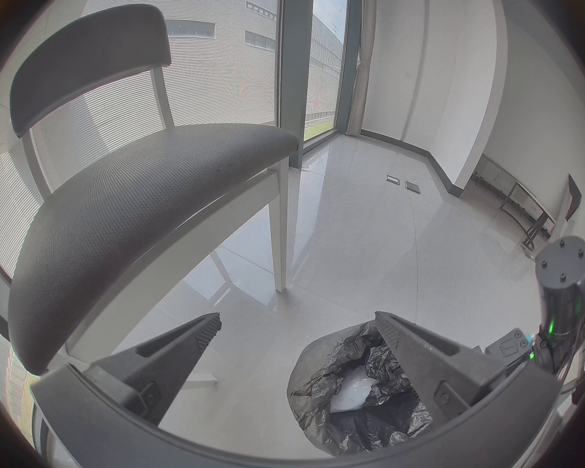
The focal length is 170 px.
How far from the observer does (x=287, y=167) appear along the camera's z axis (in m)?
0.240

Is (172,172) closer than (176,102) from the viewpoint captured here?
Yes

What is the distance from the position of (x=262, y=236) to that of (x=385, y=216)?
642mm

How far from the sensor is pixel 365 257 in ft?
2.036

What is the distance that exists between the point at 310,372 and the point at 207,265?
1.634 ft

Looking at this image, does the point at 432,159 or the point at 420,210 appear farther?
the point at 432,159

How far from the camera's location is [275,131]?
0.184 meters

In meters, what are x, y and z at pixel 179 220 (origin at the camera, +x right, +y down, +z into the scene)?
(-0.075, -0.009, 0.097)

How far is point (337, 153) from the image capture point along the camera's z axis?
143.7 cm

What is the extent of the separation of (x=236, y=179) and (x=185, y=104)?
62.4 centimetres

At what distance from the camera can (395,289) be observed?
1.714 ft

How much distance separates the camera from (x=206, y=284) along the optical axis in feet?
1.649

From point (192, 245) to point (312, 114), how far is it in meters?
1.672

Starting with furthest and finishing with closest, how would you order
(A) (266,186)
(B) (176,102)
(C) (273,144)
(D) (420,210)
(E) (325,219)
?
(D) (420,210), (E) (325,219), (B) (176,102), (A) (266,186), (C) (273,144)

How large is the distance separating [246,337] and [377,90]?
2.868 metres

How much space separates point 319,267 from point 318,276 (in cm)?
3.7

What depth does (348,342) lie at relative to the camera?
0.671 feet

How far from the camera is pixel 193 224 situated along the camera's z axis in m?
0.141

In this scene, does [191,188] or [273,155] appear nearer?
[191,188]

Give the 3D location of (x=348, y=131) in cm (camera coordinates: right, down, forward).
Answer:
(77.4, -141.0, 200.9)

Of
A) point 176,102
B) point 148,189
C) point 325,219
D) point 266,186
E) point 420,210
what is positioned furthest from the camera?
point 420,210

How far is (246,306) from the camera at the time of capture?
1.533ft

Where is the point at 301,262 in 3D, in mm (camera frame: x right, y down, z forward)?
(32, 102, 592)
